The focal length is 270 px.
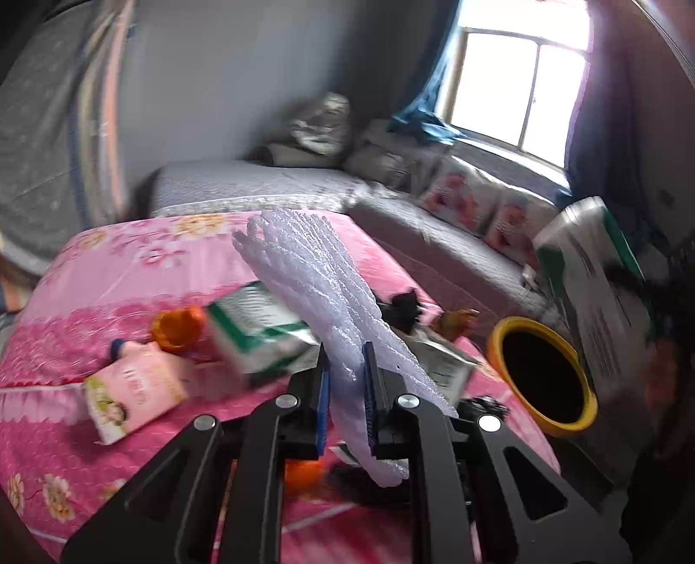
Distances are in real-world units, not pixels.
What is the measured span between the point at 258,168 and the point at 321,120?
0.595 m

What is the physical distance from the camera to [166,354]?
22.6 cm

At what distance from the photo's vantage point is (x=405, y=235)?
1090 mm

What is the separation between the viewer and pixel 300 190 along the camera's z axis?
1245mm

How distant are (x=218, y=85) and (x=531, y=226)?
2093 millimetres

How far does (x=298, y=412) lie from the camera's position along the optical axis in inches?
2.83

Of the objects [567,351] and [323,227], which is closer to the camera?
[323,227]

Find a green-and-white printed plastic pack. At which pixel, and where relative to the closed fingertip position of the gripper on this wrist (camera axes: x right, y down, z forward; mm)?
(256, 329), offset (-84, 10, 107)

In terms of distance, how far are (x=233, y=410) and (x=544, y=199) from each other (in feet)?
4.818

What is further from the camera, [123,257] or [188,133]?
[188,133]

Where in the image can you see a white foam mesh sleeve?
(313, 282)

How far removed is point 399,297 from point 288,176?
54.17 inches

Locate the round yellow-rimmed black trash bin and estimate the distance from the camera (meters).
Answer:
(541, 376), 0.437 meters

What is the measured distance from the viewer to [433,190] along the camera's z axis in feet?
4.599

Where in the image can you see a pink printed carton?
(130, 397)

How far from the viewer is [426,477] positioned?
44 mm

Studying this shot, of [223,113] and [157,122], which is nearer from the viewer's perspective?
[157,122]

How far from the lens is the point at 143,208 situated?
50.09 inches

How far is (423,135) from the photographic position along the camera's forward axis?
5.304ft

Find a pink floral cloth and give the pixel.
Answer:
[108,286]

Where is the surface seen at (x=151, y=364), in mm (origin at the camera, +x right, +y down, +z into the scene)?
(-181, 77, 189)

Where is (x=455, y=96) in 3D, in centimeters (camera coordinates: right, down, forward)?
(93.4, -159.5, 175.7)

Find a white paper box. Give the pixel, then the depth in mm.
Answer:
(439, 362), 250 mm
